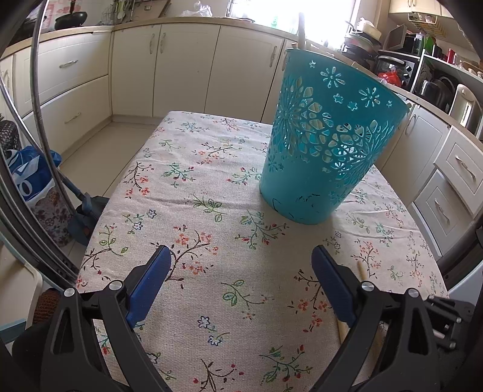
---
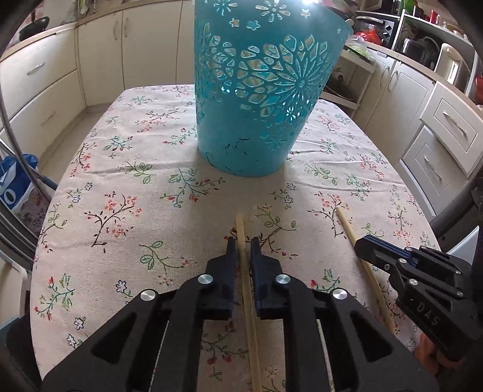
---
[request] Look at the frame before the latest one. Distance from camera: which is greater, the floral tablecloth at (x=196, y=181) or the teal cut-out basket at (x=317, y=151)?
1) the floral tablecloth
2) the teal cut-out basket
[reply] 1) the floral tablecloth
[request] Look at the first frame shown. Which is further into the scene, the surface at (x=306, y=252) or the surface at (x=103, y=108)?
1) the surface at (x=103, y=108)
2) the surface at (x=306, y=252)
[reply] 1) the surface at (x=103, y=108)
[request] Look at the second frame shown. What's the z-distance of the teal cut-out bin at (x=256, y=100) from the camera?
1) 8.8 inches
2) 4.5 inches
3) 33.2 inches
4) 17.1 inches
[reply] 2) 4.5 inches
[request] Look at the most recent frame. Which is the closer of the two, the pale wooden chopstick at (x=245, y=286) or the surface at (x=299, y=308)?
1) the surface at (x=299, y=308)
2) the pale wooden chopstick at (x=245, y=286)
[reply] 1) the surface at (x=299, y=308)
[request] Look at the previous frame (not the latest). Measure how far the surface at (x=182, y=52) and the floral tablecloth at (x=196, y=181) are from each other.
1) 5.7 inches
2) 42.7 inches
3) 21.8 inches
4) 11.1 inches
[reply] 2) 42.7 inches
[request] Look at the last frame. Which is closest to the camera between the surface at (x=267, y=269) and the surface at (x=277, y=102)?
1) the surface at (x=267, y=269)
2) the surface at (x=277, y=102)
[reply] 1) the surface at (x=267, y=269)
